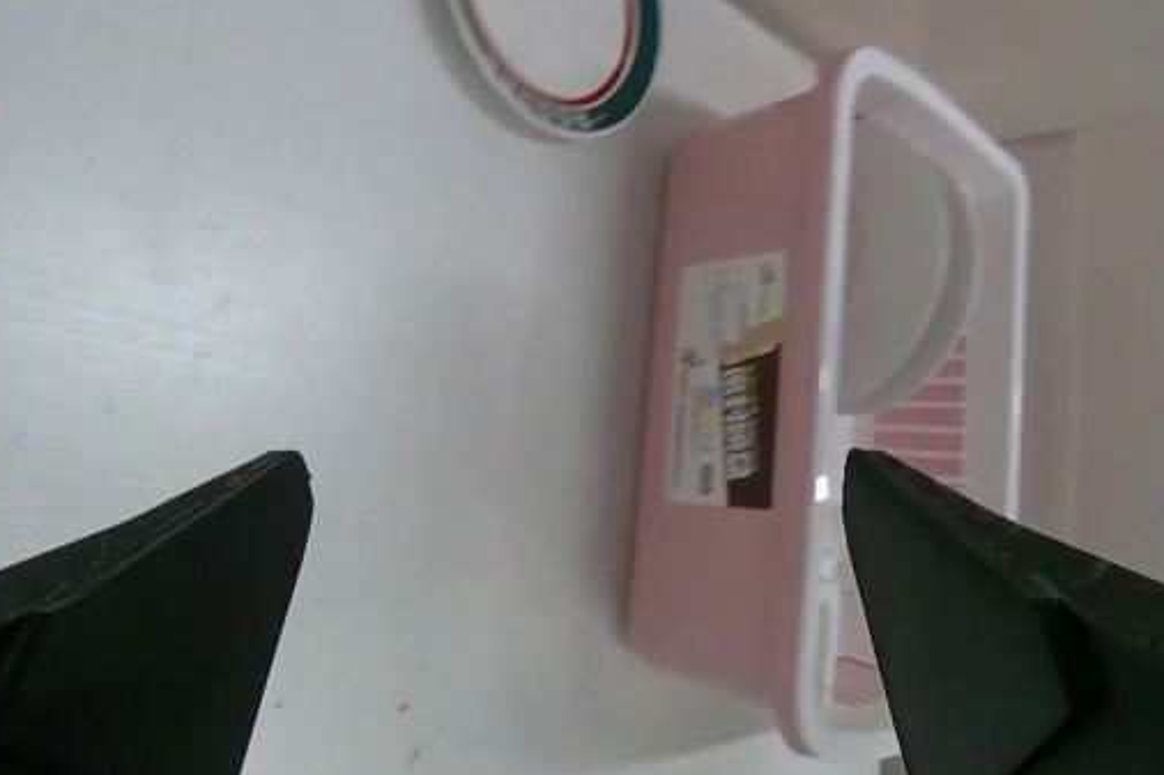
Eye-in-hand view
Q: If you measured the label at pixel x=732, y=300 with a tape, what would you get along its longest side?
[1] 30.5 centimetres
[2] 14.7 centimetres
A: [2]
